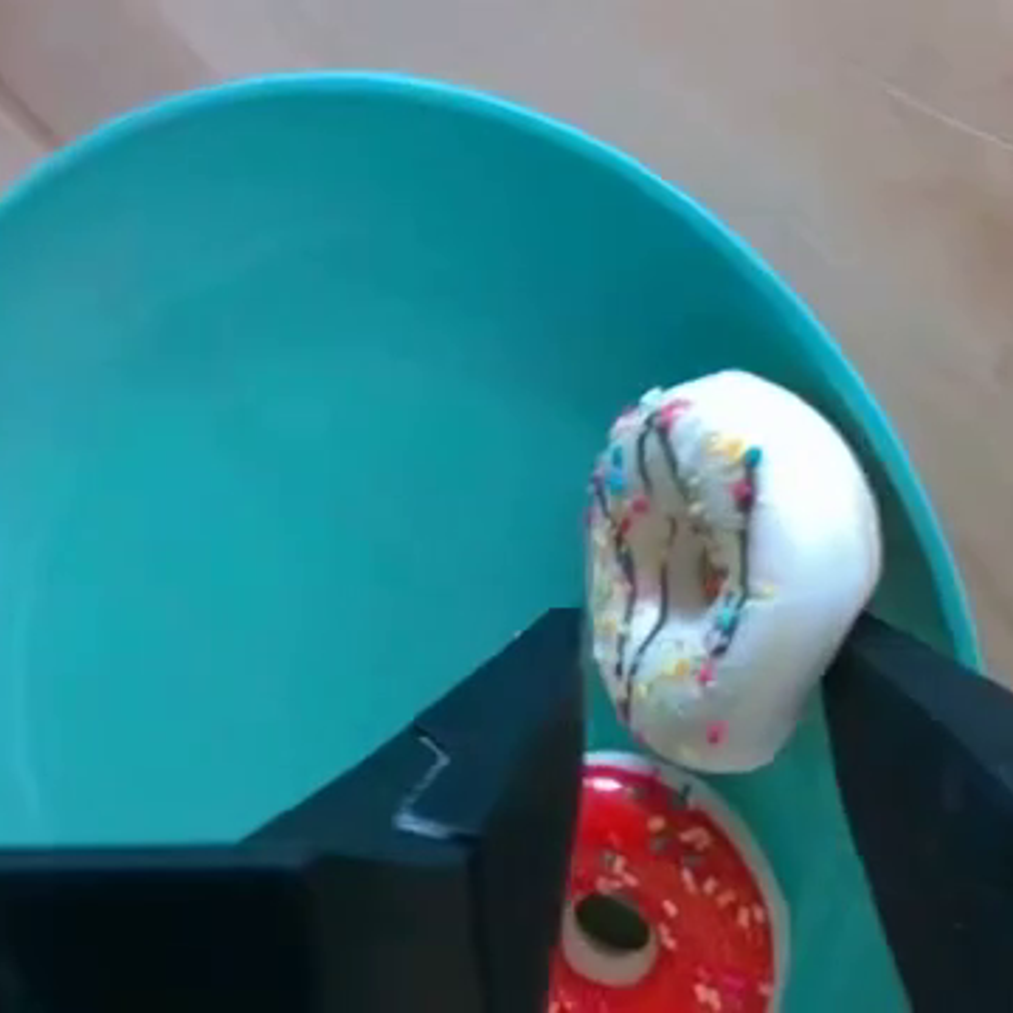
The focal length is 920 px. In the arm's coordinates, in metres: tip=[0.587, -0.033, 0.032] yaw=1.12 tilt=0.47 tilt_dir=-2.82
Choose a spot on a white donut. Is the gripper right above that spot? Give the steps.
White donut: pixel (735, 538)
Spot straight below the gripper: (723, 657)
Error right in the picture ~ 0.006 m
Error up in the picture ~ 0.015 m
Picture right, in the arm's axes = (cos(yaw), sin(yaw)) = (cos(1.12), sin(1.12)) = (0.436, 0.900)
Picture up, in the arm's axes = (-sin(yaw), cos(yaw)) = (-0.900, 0.436)
Move = error right * picture right + error up * picture up = 0.006 * (0.436, 0.900) + 0.015 * (-0.900, 0.436) = (-0.011, 0.012) m
New position = tip + move = (0.587, -0.033) + (-0.011, 0.012) = (0.576, -0.021) m
Length of the move = sqrt((-0.011)**2 + 0.012**2) = 0.016 m
Lined up (within 0.02 m)? 0.016 < 0.02, so yes
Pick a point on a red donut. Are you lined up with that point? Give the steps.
Red donut: pixel (673, 899)
Spot straight below the gripper: (723, 657)
Error right in the picture ~ -0.009 m
Error up in the picture ~ -0.035 m
Picture right, in the arm's axes = (cos(yaw), sin(yaw)) = (cos(1.12), sin(1.12)) = (0.436, 0.900)
Picture up, in the arm's axes = (-sin(yaw), cos(yaw)) = (-0.900, 0.436)
Move = error right * picture right + error up * picture up = -0.009 * (0.436, 0.900) + (-0.035) * (-0.900, 0.436) = (0.028, -0.023) m
New position = tip + move = (0.587, -0.033) + (0.028, -0.023) = (0.615, -0.056) m
Length of the move = sqrt(0.028**2 + (-0.023)**2) = 0.036 m
Lined up (within 0.02 m)? 0.036 >= 0.02, so no
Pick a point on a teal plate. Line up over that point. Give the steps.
Teal plate: pixel (260, 364)
Spot straight below the gripper: (723, 657)
Error right in the picture ~ -0.087 m
Error up in the picture ~ 0.040 m
Picture right, in the arm's axes = (cos(yaw), sin(yaw)) = (cos(1.12), sin(1.12)) = (0.436, 0.900)
Picture up, in the arm's axes = (-sin(yaw), cos(yaw)) = (-0.900, 0.436)
Move = error right * picture right + error up * picture up = -0.087 * (0.436, 0.900) + 0.040 * (-0.900, 0.436) = (-0.074, -0.061) m
New position = tip + move = (0.587, -0.033) + (-0.074, -0.061) = (0.513, -0.094) m
Length of the move = sqrt((-0.074)**2 + (-0.061)**2) = 0.096 m
Lined up before the move (within 0.02 m)? 0.096 >= 0.02, so no
